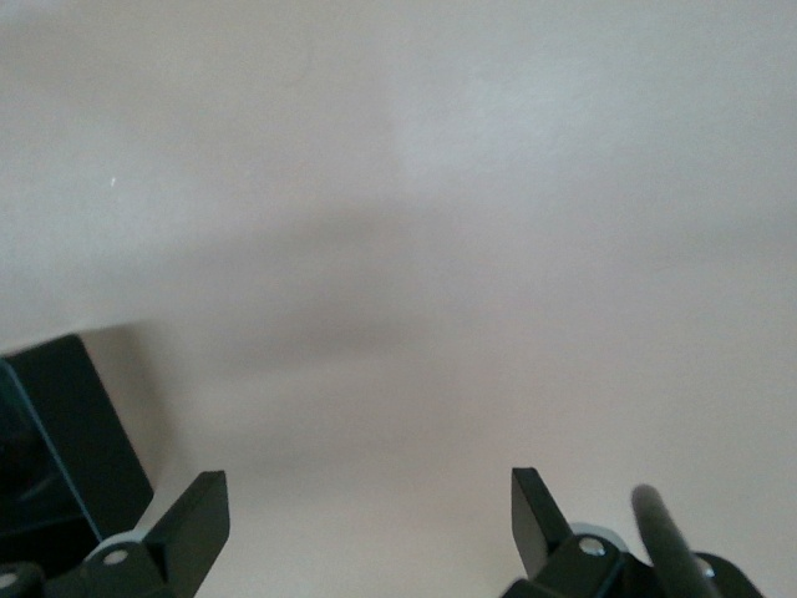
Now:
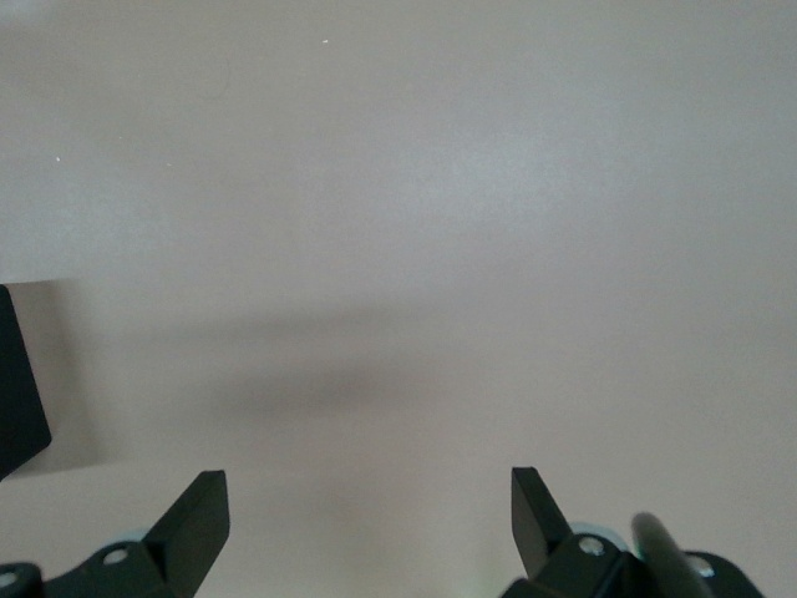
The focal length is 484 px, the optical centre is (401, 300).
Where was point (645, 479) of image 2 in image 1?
out of view
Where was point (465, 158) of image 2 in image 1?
[617, 130]
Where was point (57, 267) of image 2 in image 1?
[130, 307]
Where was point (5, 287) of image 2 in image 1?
[76, 336]
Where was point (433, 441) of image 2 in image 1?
[581, 462]
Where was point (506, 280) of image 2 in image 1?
[667, 276]
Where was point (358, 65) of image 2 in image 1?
[476, 20]
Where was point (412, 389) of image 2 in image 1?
[556, 408]
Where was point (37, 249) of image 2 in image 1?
[105, 289]
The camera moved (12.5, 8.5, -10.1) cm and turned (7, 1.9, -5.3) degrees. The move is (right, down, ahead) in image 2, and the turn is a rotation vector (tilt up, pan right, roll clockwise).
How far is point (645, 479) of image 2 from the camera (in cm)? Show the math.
Same point in image 1: out of view, so can't triangulate
Depth by eye ≈ 62.8 cm
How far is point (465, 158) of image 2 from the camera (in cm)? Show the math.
Same point in image 1: (617, 130)
Lens distortion: small
With the camera's turn undone = (617, 130) rotated by (-7, -1.9, 5.3) degrees = (603, 215)
Parallax in x = 603 - 465 = 138 px
Pixels from centre = 603 - 401 = 202 px
Depth = (focal length · move right - pixels from centre · move ahead) / parallax = (484 · 12.5 - 202 · (-10.1)) / 138 = (6050 - (-2040.2)) / 138 = 8090.2 / 138 = 58.6 cm
